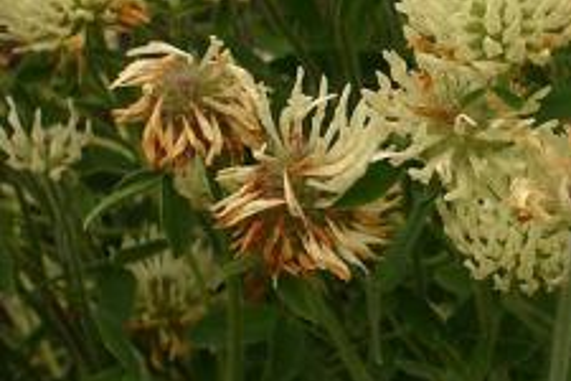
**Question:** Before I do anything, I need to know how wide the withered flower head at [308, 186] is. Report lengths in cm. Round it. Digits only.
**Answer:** 4

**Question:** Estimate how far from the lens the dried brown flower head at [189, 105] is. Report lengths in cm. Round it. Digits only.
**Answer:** 68

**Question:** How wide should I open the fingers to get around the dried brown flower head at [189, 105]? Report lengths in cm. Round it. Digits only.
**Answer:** 4

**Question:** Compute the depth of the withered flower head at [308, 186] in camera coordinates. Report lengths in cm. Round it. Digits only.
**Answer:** 67

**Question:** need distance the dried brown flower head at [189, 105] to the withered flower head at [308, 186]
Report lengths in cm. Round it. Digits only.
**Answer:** 3

